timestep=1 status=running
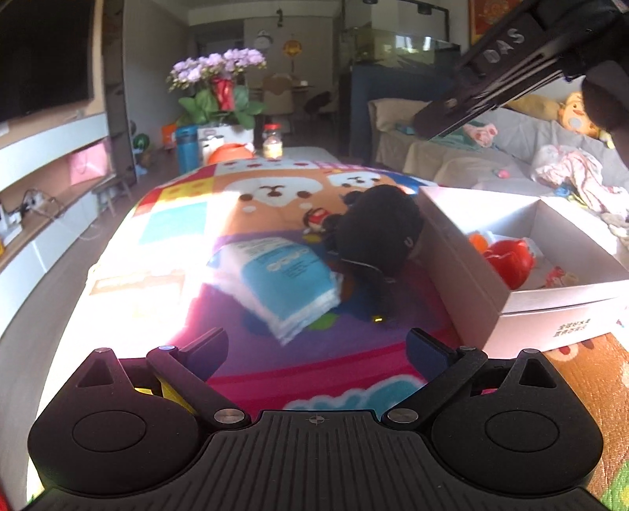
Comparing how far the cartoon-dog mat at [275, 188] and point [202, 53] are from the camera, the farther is point [202, 53].
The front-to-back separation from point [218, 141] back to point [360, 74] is 0.863 m.
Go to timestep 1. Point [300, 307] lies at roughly 0.218 m from the camera.
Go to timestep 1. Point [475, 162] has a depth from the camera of 1.078 m.
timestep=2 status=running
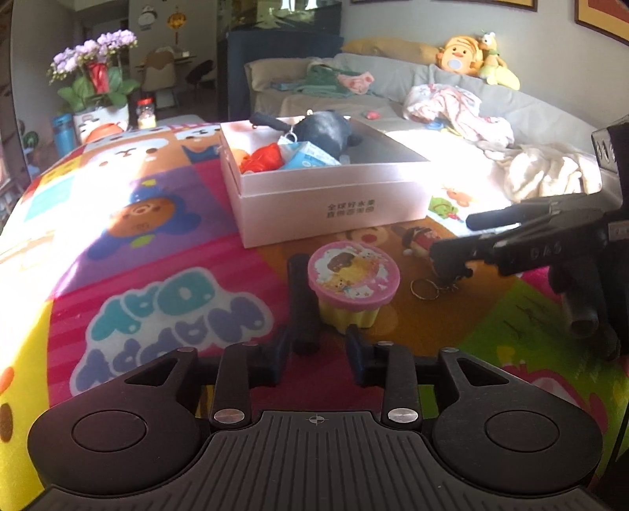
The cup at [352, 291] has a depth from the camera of 0.156 m.
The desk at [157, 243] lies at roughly 0.250 m from the camera.
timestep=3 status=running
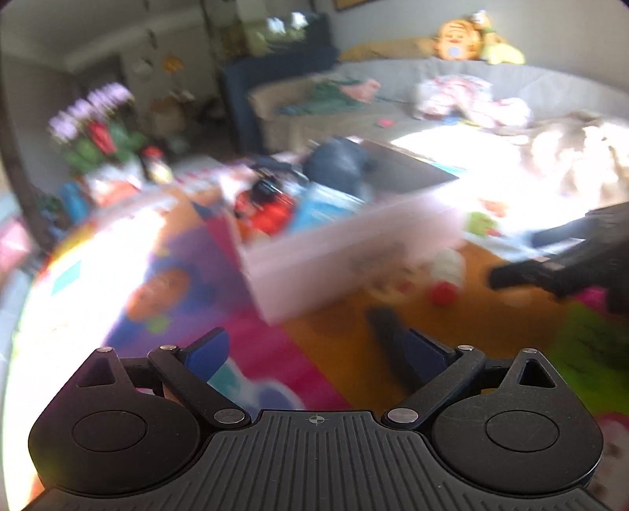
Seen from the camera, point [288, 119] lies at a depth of 1.562 m.
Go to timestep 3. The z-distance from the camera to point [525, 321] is 0.175 m.
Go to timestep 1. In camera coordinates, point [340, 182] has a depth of 0.472 m.
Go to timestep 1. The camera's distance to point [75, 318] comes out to 0.216 m.
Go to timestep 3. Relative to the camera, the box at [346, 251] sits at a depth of 0.218 m.
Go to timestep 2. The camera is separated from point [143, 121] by 0.982 m.
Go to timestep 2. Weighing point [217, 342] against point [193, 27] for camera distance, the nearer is point [217, 342].
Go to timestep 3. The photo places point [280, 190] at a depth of 0.276 m.
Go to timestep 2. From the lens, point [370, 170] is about 0.246 m away.
